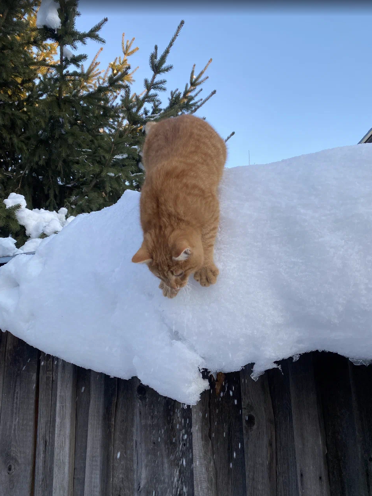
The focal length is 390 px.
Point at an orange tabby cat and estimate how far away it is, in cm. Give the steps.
Pixel: (180, 201)
Edges: (175, 295), (184, 115)
Apparent span = √((184 - 175)² + (295 - 115)²) = 180 px
Physical span ≈ 33.0 cm
Depth = focal length × physical span / apparent span = 390 × 33.0 / 180 = 71.5 cm
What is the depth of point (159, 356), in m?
0.60
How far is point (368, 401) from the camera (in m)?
0.64
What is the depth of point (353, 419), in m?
0.65
